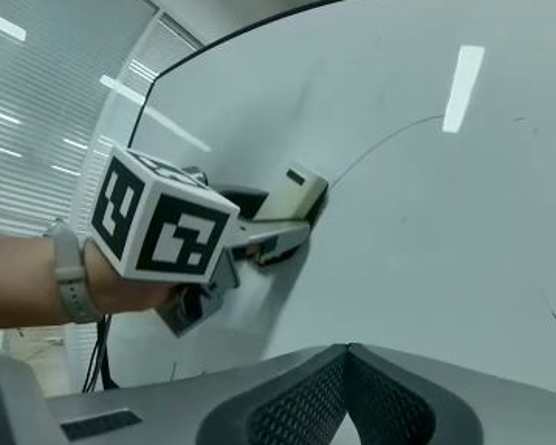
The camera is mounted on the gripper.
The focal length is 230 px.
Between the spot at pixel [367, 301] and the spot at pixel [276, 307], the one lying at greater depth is the spot at pixel [276, 307].
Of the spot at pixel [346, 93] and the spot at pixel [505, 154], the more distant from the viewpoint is the spot at pixel [346, 93].
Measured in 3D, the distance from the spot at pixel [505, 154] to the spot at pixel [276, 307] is 33.3 centimeters.
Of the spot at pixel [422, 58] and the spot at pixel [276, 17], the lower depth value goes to the spot at pixel [422, 58].
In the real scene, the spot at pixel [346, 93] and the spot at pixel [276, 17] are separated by 34.1 centimeters, point to point.
